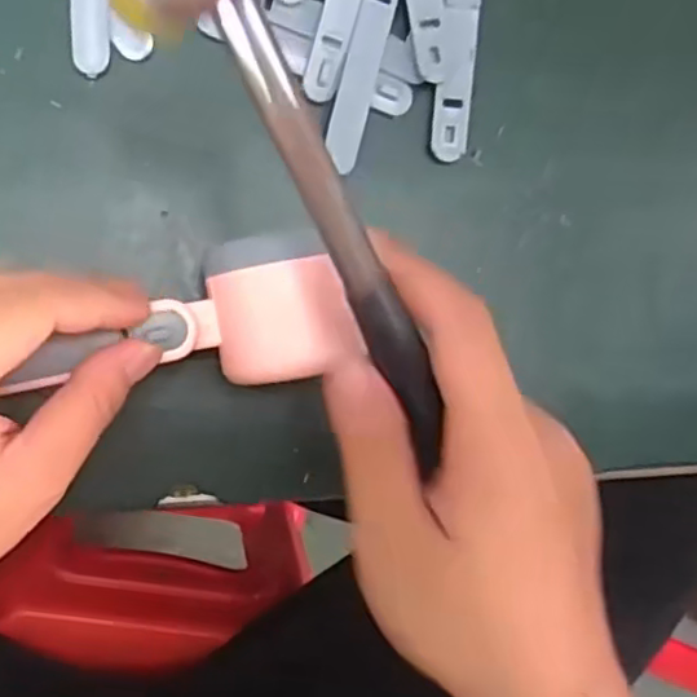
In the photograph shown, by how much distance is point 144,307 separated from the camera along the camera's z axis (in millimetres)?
280

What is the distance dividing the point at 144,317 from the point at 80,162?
0.089 meters

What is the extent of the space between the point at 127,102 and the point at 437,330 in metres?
0.167

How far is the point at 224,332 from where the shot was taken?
0.304m

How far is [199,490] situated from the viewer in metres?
0.338

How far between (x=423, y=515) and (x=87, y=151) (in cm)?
20.2

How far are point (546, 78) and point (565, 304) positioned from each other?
9.7 centimetres

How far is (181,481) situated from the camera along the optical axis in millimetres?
335

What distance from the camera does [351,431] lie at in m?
0.269

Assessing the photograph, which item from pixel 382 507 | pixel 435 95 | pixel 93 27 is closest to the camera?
pixel 382 507

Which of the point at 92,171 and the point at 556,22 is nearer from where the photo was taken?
the point at 92,171

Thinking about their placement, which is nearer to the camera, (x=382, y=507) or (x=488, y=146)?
(x=382, y=507)

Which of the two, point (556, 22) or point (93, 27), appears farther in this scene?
point (556, 22)

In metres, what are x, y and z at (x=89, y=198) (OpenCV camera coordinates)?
(-0.110, -0.061, 0.328)

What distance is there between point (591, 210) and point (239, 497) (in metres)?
0.200

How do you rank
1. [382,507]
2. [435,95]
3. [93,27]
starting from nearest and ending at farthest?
[382,507] → [93,27] → [435,95]

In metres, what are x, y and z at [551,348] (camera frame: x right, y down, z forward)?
(0.087, 0.003, 0.374)

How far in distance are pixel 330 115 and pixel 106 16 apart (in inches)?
3.87

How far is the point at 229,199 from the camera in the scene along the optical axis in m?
0.338

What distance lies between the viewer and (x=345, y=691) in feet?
1.439

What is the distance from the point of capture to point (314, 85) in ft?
1.125

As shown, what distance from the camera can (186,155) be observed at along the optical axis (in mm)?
336

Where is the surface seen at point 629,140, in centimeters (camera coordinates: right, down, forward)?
(11.8, -8.7, 38.4)
